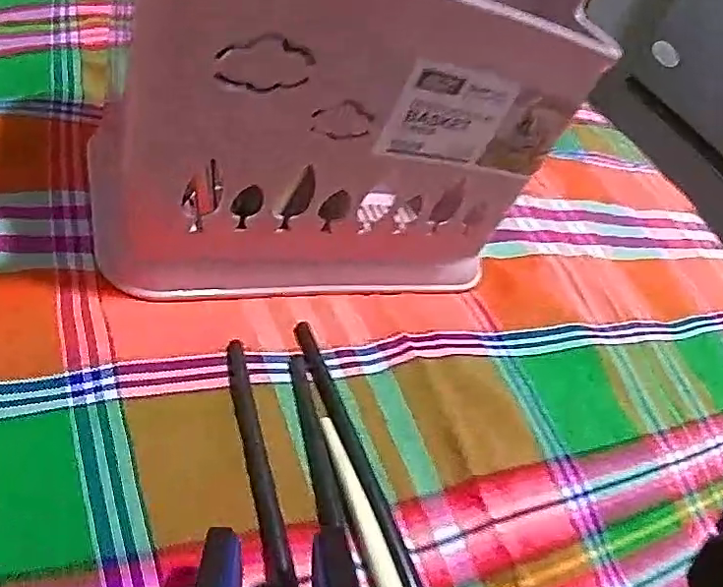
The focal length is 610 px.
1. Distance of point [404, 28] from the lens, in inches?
5.6
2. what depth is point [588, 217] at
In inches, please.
12.5
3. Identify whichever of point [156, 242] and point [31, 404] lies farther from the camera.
point [156, 242]
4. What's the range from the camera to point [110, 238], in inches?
6.9
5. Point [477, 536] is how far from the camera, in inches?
6.3
